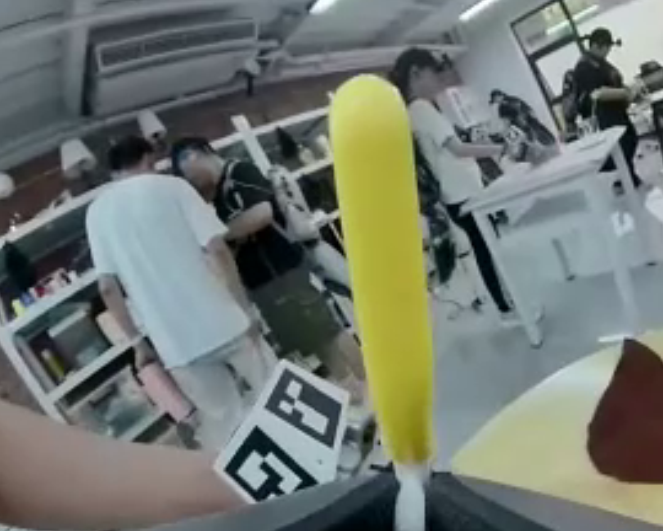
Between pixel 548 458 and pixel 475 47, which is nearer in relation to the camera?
pixel 548 458

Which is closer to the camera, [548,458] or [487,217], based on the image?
[548,458]

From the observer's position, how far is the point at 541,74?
3807 millimetres

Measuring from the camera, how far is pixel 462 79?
444.0 cm

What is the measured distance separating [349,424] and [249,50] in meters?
3.347

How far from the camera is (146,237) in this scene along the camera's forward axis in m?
1.245

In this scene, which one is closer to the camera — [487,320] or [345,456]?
[345,456]

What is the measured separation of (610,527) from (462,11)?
5.247 m

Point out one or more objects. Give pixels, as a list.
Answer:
- smooth yellow handle [379, 276]

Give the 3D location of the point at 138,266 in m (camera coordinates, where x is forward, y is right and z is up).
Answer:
(1.240, -0.649, 0.001)

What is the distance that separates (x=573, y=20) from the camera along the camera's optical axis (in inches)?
133.46

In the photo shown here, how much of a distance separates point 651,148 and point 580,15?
189.9 centimetres

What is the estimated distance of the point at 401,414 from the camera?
0.093 meters

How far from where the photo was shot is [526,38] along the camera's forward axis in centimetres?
377.7

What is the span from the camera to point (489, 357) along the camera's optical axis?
67.54 inches

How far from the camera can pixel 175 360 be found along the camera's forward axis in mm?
1248

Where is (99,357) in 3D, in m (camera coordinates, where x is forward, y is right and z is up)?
(1.960, -1.301, -0.481)

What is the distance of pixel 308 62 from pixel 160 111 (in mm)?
1495
